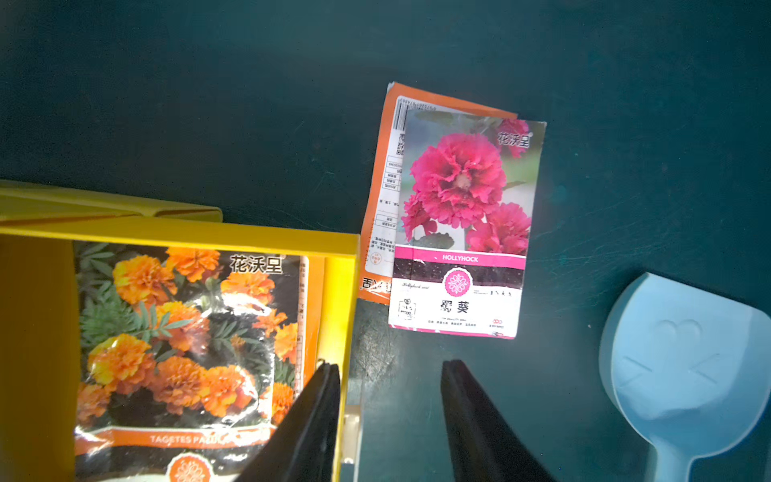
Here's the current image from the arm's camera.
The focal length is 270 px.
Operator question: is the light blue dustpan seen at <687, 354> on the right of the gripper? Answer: Yes
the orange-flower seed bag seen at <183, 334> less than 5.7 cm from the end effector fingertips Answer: No
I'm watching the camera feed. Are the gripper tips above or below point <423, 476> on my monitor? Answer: Above
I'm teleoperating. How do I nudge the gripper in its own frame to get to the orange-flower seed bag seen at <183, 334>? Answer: 11.3 cm left, then 2.4 cm down, then 4.4 cm forward
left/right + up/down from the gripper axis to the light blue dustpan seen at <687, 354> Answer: 27.6 cm right, then 12.1 cm down
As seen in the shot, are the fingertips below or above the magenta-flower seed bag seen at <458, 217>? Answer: Below
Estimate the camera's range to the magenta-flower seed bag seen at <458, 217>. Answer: 23.2 cm
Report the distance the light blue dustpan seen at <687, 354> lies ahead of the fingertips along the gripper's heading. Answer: 11.7 cm
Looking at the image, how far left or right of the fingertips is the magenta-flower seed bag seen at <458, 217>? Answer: 5.7 cm right
